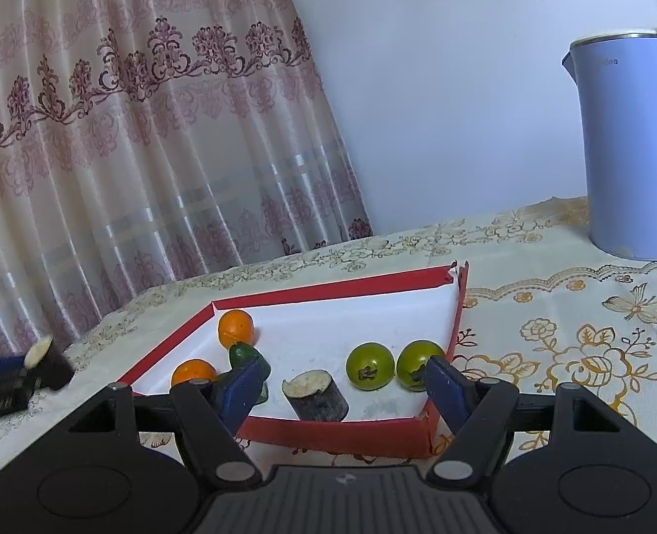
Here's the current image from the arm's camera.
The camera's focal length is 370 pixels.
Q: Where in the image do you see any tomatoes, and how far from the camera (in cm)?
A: (369,366), 24.3 centimetres
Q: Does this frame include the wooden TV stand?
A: No
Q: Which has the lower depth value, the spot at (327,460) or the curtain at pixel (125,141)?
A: The spot at (327,460)
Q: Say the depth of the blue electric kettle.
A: About 23.4 centimetres
